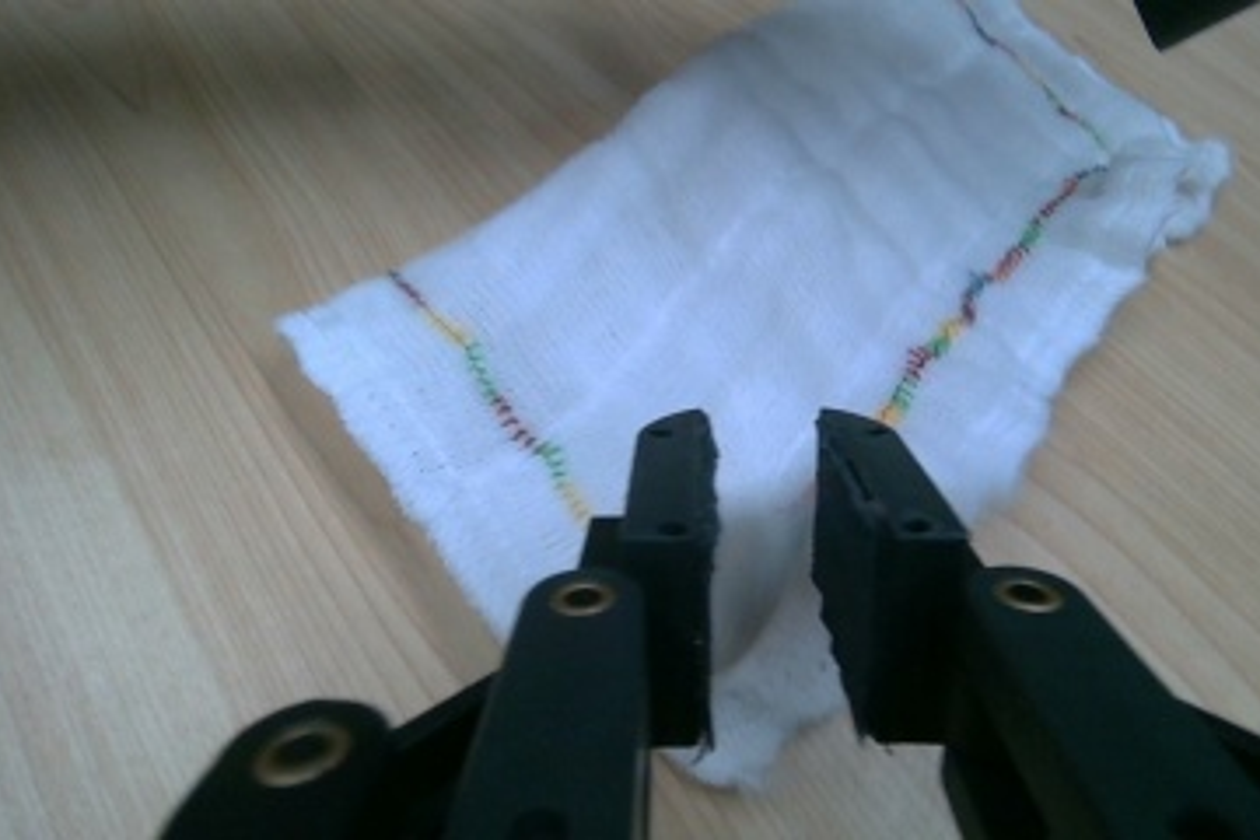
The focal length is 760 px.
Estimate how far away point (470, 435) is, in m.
0.154
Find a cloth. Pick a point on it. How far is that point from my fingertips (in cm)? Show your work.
Where the fingertips would meet: at (758, 464), depth ≈ 11.2 cm
Cloth: at (855, 229), depth ≈ 20.2 cm
Forward = object depth - fingertip depth = 20.2 - 11.2 = 9.0 cm
Right of the fingertips ≈ 3.3 cm
Down from the fingertips ≈ -5.7 cm
Total distance = √(forward² + right² + down²) = √(9.0² + 3.3² + (-5.7)²) = 11.2 cm
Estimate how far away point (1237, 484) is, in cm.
19.1
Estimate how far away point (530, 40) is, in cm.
23.8
